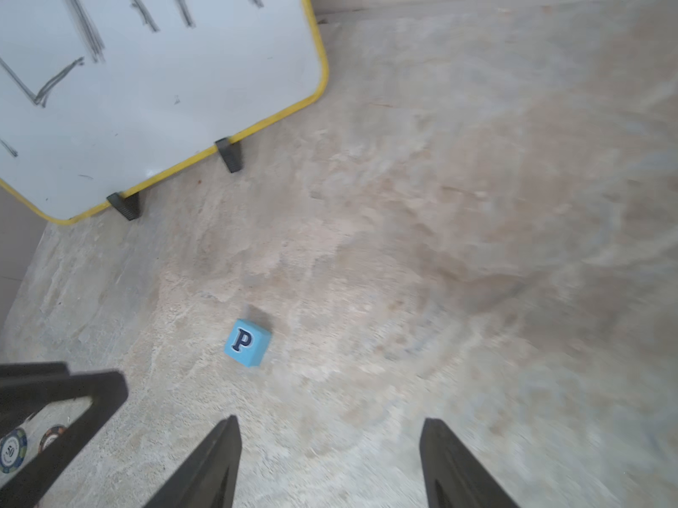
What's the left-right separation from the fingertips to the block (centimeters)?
7.1 centimetres to the left.
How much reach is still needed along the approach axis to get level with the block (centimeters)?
Roughly 12.8 centimetres ahead of the tips.
